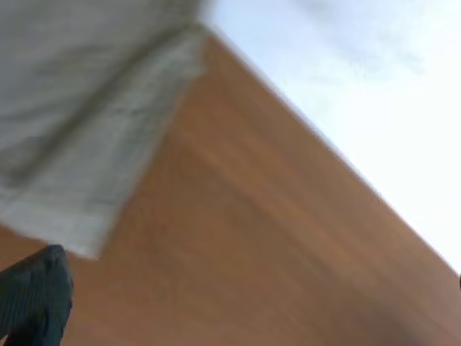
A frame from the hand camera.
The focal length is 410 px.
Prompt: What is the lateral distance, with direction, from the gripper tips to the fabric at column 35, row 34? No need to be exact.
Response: Left by 19 cm

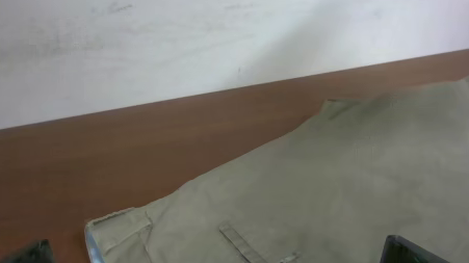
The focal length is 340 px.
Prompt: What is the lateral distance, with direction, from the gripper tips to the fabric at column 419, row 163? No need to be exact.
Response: Right by 23 cm

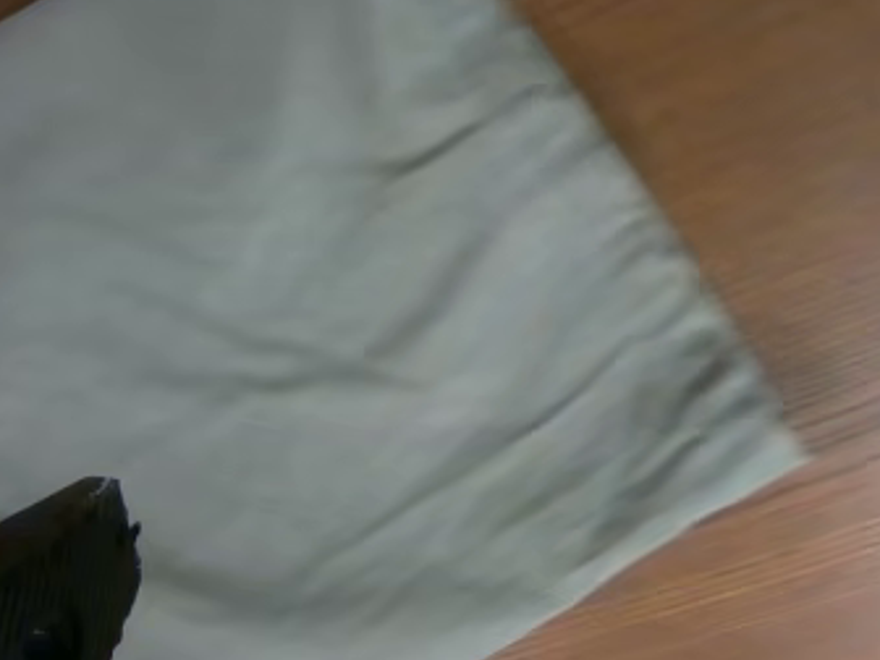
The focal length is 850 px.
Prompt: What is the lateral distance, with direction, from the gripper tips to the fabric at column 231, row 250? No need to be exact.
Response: Left by 11 cm

